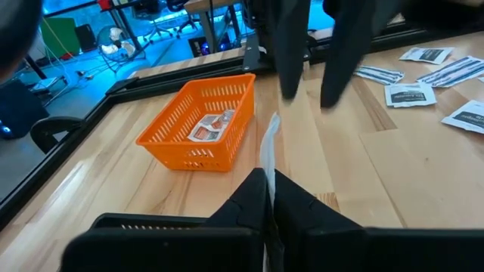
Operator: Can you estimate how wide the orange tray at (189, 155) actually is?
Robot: about 12.9 centimeters
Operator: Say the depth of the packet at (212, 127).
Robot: about 36.4 centimeters
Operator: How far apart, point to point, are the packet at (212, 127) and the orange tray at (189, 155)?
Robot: about 8.8 centimeters
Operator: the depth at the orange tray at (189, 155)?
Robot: about 28.6 centimeters
